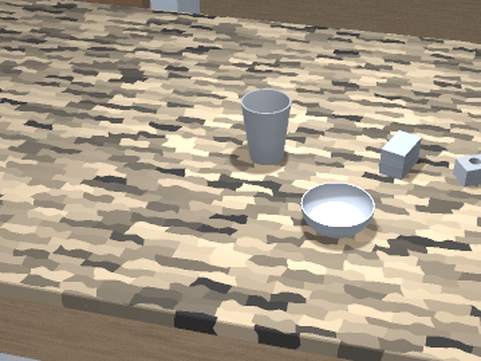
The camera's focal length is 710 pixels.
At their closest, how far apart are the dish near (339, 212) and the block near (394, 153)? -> 9.7 cm.
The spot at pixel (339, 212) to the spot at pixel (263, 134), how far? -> 18.6 cm.
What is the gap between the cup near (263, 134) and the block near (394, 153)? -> 16.1 cm.
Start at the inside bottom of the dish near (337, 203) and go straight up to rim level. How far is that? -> 2.9 cm.
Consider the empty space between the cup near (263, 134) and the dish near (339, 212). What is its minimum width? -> 12.1 cm.
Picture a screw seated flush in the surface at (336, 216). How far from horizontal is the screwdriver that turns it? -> 90°.
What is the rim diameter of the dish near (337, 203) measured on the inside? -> 10.8 cm.
